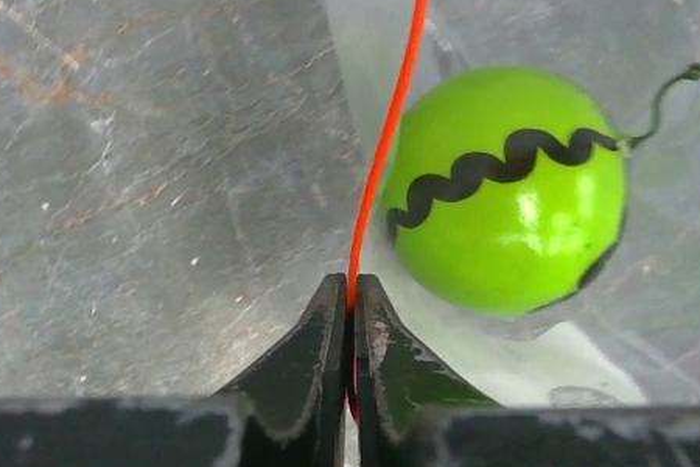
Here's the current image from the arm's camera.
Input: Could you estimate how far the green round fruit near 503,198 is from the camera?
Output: 6.7 inches
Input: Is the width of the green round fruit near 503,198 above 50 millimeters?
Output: yes
